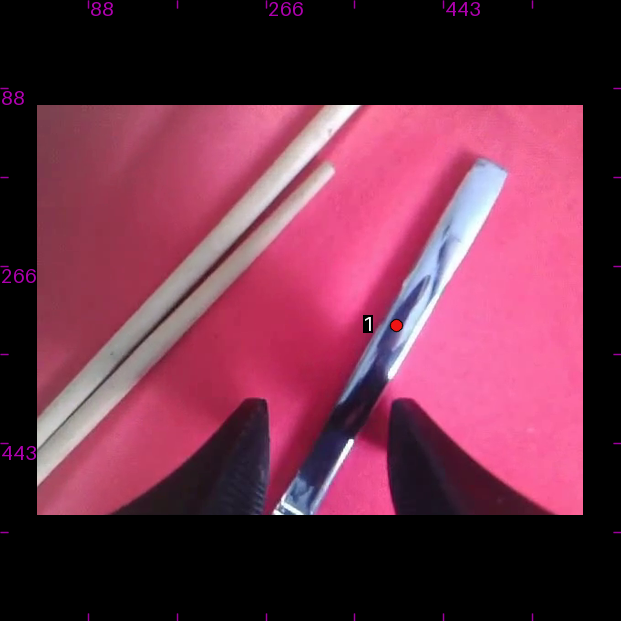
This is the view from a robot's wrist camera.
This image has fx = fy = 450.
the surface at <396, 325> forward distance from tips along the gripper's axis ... 1.8 cm
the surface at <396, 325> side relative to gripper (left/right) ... right
